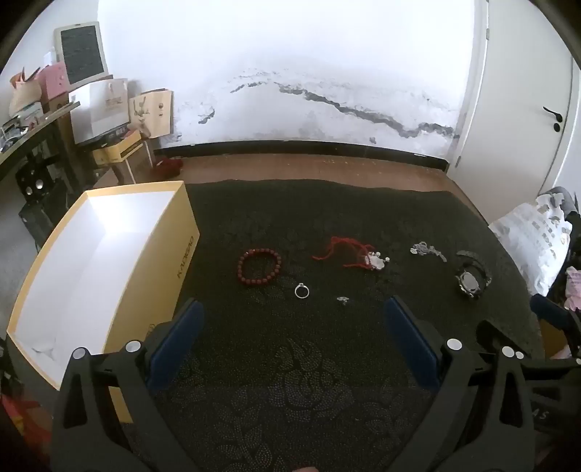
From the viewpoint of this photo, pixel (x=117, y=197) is 29 centimetres away.
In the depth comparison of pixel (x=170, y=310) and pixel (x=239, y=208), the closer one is pixel (x=170, y=310).
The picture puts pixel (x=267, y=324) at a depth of 26 centimetres.
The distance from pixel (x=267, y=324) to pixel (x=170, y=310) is 13 centimetres.
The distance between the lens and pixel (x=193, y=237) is 33 centimetres.
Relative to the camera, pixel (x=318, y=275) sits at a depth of 31 centimetres.
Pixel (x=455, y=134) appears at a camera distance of 136 centimetres.
